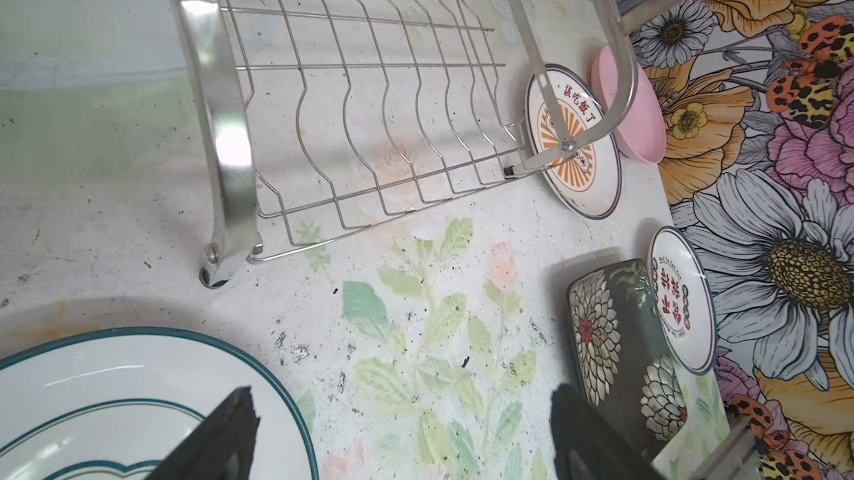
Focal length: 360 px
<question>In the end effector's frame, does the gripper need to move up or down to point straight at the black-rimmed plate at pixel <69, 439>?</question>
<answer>Shift down.</answer>
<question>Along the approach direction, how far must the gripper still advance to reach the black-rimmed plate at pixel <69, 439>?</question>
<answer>I'd say 50 mm.</answer>
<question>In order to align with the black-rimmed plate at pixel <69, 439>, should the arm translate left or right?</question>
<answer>Pretty sure it's left.</answer>
